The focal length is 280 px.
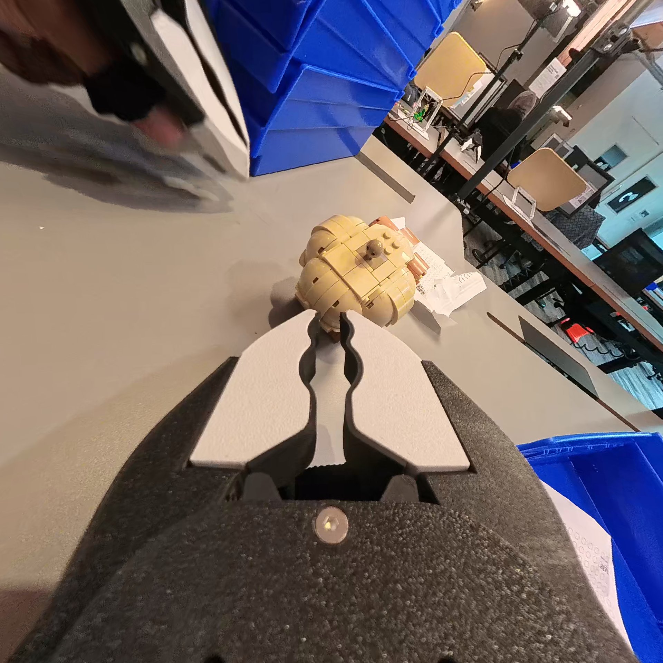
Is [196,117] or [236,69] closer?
[196,117]

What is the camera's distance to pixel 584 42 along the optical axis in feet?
14.128

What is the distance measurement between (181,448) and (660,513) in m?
0.524

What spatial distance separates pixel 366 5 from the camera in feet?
0.677

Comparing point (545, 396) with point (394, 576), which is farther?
point (545, 396)

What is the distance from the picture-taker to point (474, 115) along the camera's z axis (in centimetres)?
186.0

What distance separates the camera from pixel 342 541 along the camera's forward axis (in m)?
0.048

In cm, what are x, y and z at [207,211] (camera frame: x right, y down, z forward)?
(-9.9, -9.5, 22.0)

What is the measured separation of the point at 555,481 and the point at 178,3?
557mm

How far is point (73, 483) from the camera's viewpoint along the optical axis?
106 millimetres

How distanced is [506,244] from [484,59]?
1.323 m

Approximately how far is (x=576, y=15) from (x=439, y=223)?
1.399m

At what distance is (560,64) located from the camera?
453.2cm

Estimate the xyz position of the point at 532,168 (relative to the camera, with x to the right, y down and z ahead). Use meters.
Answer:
(1.080, -0.874, 1.491)

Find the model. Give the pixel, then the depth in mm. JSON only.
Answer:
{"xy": [355, 278], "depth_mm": 157}

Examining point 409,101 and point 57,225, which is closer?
point 57,225

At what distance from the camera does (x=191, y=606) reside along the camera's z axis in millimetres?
41

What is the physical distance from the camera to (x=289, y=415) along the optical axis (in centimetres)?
7.5
